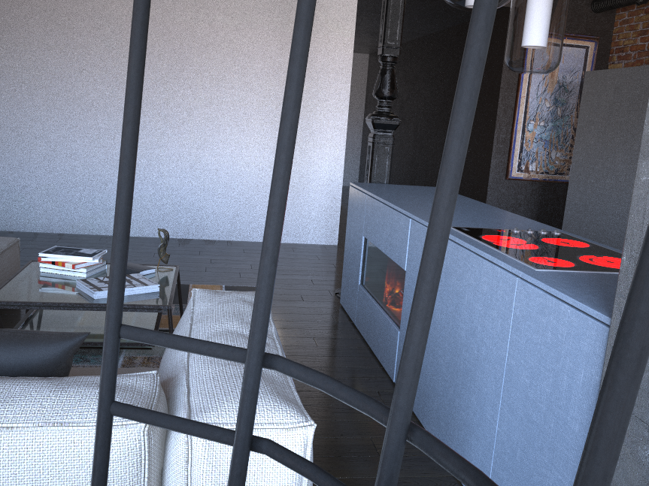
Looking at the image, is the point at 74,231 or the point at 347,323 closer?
the point at 347,323

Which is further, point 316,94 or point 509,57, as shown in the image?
point 316,94

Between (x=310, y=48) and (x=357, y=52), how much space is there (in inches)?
240

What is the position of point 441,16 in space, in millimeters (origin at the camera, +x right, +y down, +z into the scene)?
(1280, -2479, 7322)

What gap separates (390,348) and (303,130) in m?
3.52

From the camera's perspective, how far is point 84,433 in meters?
1.27

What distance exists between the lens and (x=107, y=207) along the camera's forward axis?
622cm

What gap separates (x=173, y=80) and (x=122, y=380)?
16.6 ft

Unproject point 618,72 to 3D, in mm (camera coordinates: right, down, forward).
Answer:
(2365, -1373, 5414)

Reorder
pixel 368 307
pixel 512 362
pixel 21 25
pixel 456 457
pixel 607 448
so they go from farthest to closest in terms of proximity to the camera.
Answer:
pixel 21 25 > pixel 368 307 > pixel 512 362 > pixel 456 457 > pixel 607 448

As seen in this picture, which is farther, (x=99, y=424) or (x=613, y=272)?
(x=613, y=272)

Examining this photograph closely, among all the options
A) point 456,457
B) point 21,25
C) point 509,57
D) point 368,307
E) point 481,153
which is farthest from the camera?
point 481,153

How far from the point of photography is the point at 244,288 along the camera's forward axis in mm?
4728

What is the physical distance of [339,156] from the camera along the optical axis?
6.50 metres

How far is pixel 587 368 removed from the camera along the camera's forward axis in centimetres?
163

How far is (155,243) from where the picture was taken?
6094 millimetres

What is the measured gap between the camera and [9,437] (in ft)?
4.09

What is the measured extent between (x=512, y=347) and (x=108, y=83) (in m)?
5.03

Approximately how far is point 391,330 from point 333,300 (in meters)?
1.38

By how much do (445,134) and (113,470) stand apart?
7277mm

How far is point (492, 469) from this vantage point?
6.97 ft

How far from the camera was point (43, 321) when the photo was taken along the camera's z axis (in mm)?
3145

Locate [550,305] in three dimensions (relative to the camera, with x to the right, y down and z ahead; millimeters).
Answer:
(613, 169, 1815)
